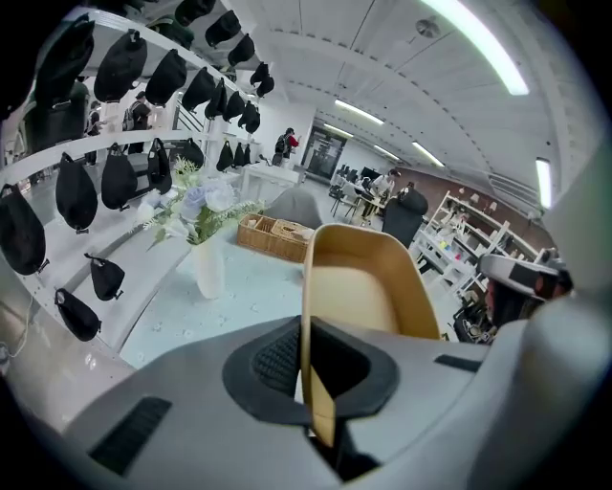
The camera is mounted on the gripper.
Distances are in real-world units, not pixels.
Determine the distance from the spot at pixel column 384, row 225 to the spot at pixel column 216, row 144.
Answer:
218.1 cm
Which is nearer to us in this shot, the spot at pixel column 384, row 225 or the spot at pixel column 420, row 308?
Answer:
the spot at pixel column 420, row 308
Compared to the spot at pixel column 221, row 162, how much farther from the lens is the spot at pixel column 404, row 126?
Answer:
172.1 cm
